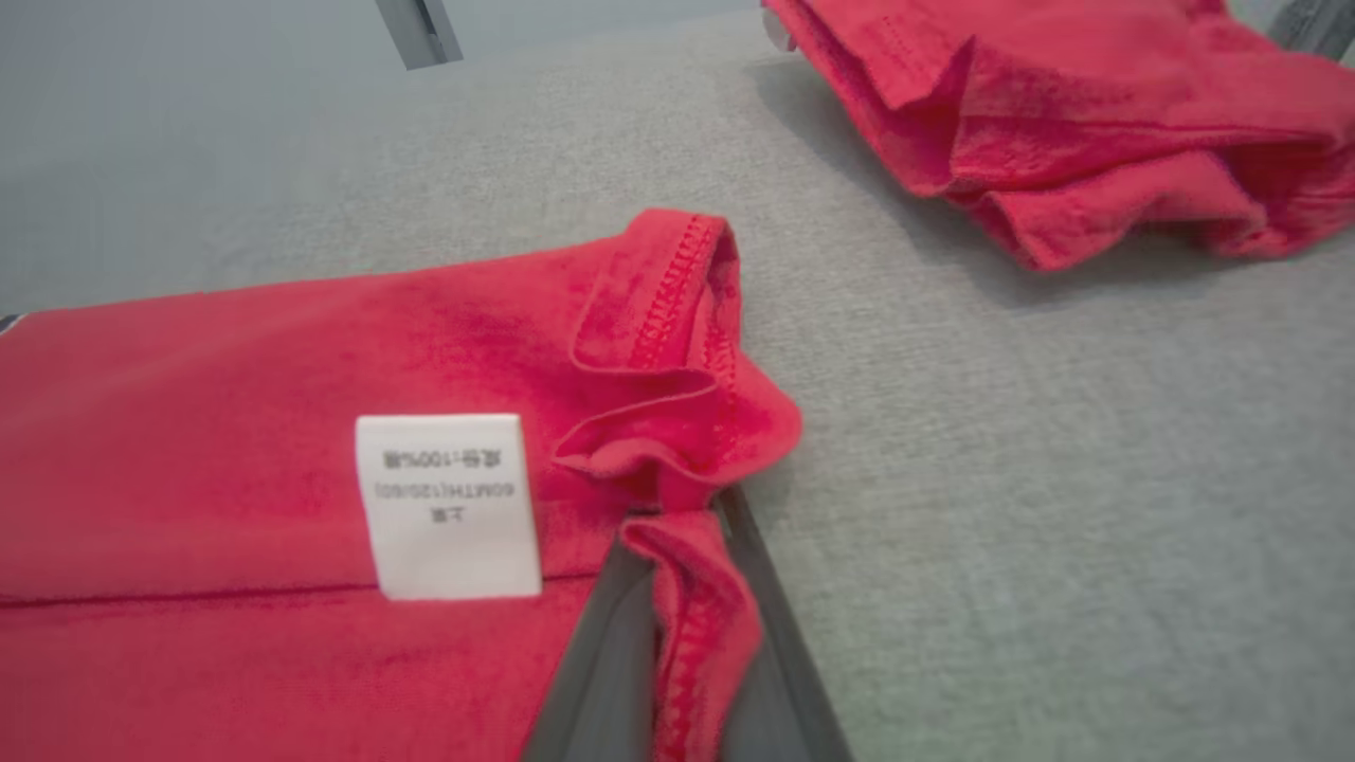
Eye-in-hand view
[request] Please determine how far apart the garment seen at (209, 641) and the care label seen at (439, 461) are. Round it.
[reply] The care label seen at (439, 461) lies at a distance from the garment seen at (209, 641) of about 5 cm.
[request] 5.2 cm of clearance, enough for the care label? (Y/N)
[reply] Y
